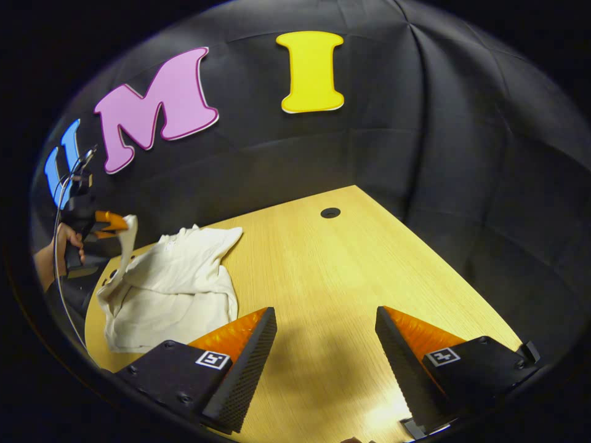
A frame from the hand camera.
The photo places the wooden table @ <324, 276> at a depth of 36cm.
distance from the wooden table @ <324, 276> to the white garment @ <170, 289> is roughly 38cm
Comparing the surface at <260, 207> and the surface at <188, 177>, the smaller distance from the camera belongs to the surface at <188, 177>.
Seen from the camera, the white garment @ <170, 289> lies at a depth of 39cm.
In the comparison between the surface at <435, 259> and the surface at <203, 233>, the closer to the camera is the surface at <435, 259>.
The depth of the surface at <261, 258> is 45cm.
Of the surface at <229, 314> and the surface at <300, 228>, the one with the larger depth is the surface at <300, 228>.
